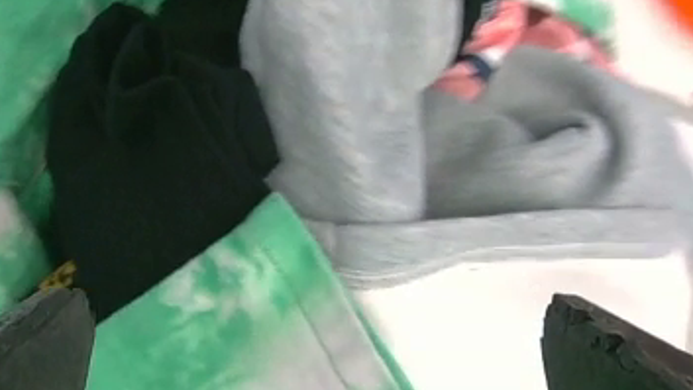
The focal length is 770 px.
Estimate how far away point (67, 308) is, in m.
0.134
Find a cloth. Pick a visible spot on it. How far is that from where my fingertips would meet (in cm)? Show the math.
Where the fingertips would meet: at (316, 308), depth ≈ 14.9 cm
Cloth: at (163, 155), depth ≈ 26.7 cm
Forward = object depth − fingertip depth = 26.7 − 14.9 = 11.8 cm
Right of the fingertips ≈ -5.5 cm
Down from the fingertips ≈ -3.8 cm
Straight-line distance = √(forward² + right² + down²) = √(11.8² + (-5.5)² + (-3.8)²) = 13.6 cm
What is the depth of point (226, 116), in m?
0.264
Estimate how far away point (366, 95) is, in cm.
26.2
